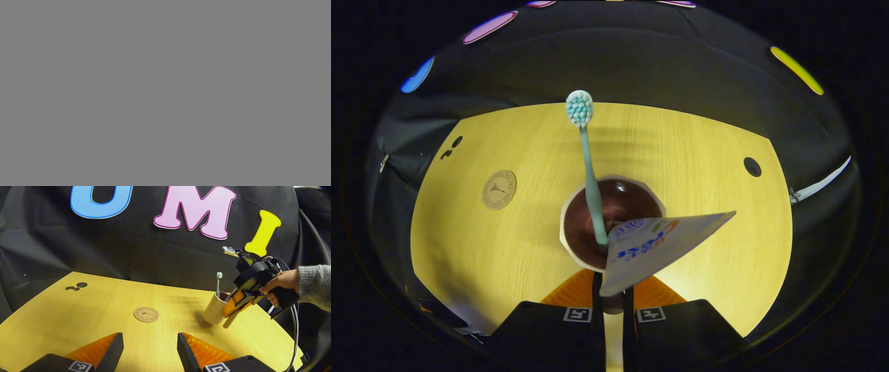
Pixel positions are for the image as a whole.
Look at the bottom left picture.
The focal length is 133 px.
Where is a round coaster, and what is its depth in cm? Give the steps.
Location: (146, 314)
Edges: (133, 314), (159, 314)
Size in the image = 159 − 133 = 26 px
Actual size ≈ 9.2 cm
Distance = focal length × actual size ÷ size in the image = 133 × 9.2 ÷ 26 = 47.1 cm
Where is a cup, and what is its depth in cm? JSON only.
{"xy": [215, 309], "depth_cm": 37.1}
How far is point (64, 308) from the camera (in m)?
0.388
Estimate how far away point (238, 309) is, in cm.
31.4
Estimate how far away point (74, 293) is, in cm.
49.3
